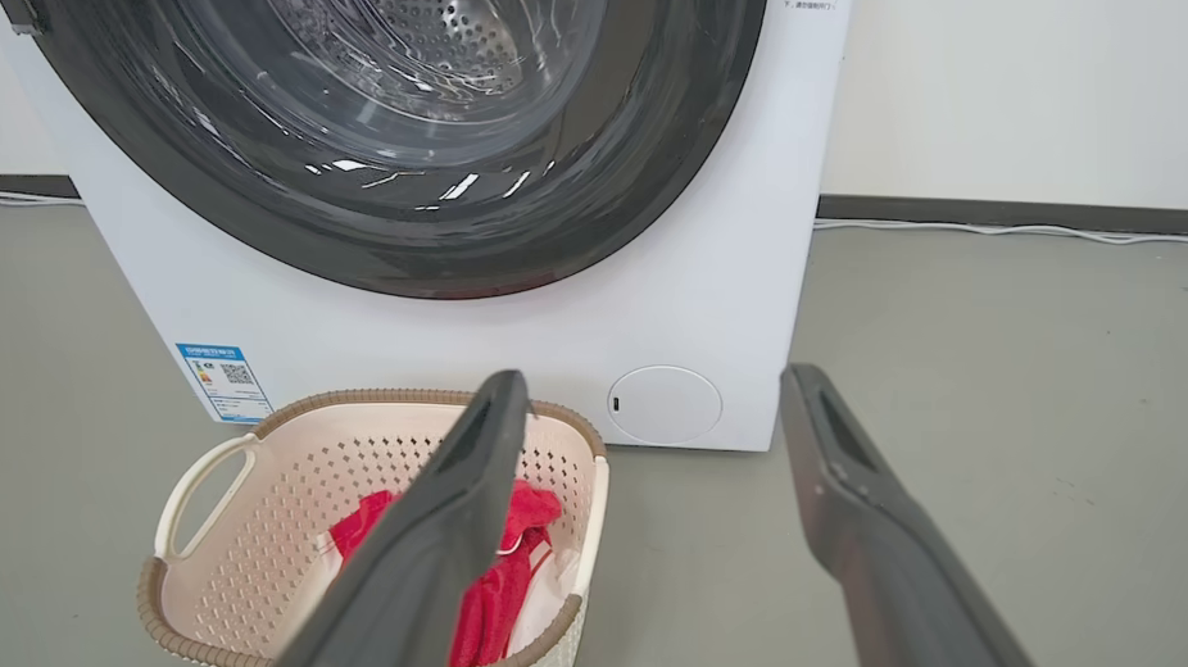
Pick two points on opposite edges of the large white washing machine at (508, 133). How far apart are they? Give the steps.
True size: about 61.8 cm
Endpoints: (53, 133), (826, 133)
Size in pixels = 826 - 53 = 773 px
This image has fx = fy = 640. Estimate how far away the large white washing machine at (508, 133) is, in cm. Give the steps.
Depth = focal length * true size / size in pixels = 640 * 61.8 / 773 = 51.2 cm
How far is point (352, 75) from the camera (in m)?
0.485
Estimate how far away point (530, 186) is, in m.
0.490
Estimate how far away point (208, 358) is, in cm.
66.5
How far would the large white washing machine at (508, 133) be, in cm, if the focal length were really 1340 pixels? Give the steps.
Depth = focal length * true size / size in pixels = 1340 * 61.8 / 773 = 107.1 cm
